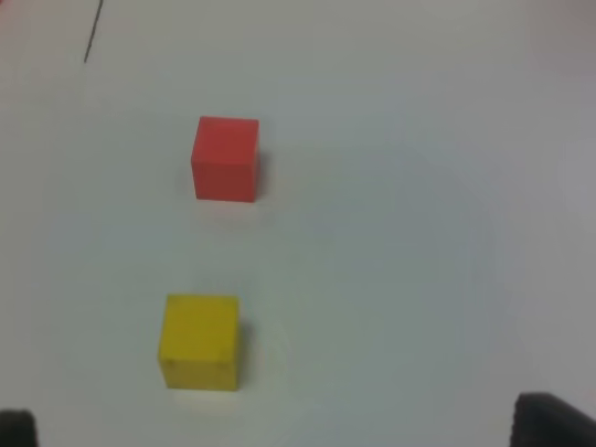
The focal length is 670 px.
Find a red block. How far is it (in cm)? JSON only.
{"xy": [224, 157], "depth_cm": 43.8}
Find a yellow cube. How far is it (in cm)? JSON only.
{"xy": [200, 328], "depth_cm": 36.7}
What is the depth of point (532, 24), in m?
0.58
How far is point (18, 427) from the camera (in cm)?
10.9
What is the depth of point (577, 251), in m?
0.44
